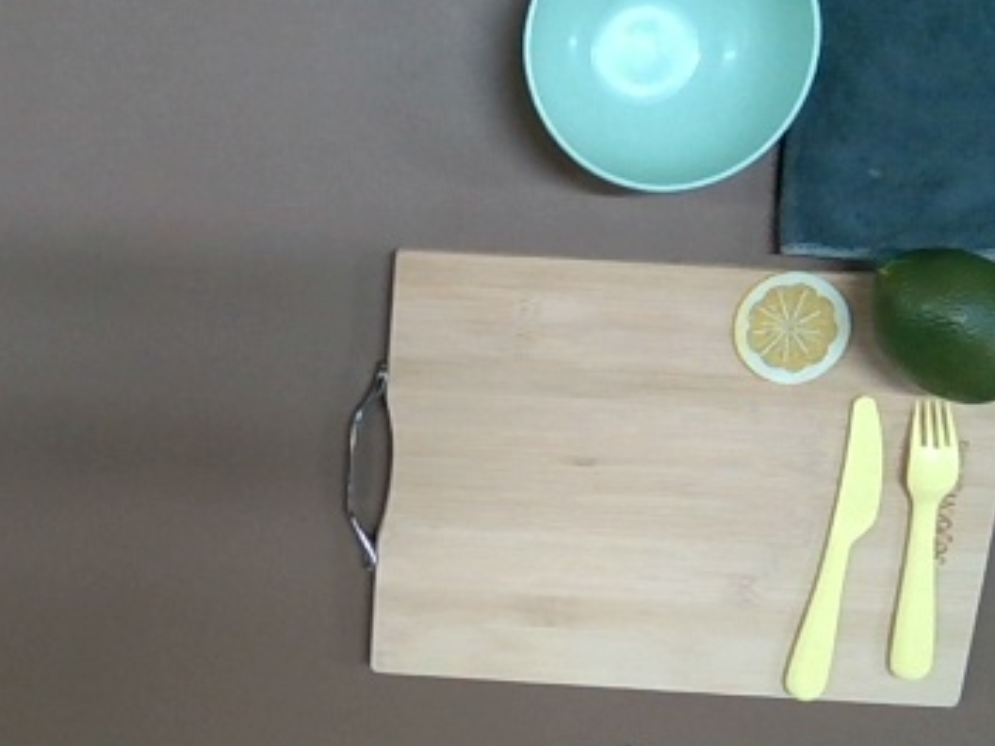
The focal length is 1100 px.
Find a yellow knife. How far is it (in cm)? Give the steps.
Position in the image: (860, 478)
Opposite edges: (805, 700), (878, 406)
Apparent span = √((878 - 805)² + (700 - 406)²) = 303 px
Real span ≈ 16.8 cm
Distance = focal length × real span / apparent span = 1100 × 16.8 / 303 = 61.0 cm
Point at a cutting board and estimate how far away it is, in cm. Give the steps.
Position in the image: (609, 501)
Opposite edges: (683, 691), (708, 265)
Apparent span = √((708 - 683)² + (691 - 265)²) = 427 px
Real span ≈ 23.8 cm
Distance = focal length × real span / apparent span = 1100 × 23.8 / 427 = 61.3 cm
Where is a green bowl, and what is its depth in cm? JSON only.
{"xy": [674, 26], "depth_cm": 53.5}
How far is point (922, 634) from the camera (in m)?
0.593
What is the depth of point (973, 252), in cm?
55.6
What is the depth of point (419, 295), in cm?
56.6
